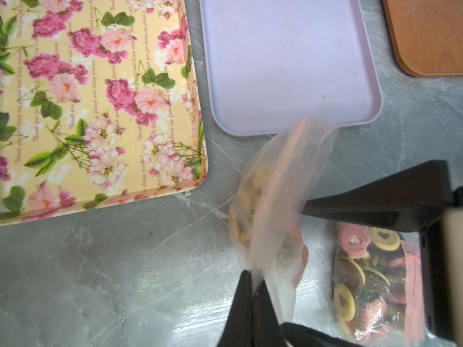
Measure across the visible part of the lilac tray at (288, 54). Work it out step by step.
Real span ~ 22.4 cm
Edge pixels: (207, 69), (371, 53)
Apparent span = sqrt((371 - 207)**2 + (69 - 53)**2) = 165 px
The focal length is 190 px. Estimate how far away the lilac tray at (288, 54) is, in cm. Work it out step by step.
Depth = focal length * real span / apparent span = 190 * 22.4 / 165 = 25.8 cm
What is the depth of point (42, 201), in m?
0.195
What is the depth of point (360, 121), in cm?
25.7
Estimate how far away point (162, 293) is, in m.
0.199
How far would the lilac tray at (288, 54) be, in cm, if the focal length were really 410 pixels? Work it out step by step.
Depth = focal length * real span / apparent span = 410 * 22.4 / 165 = 55.7 cm
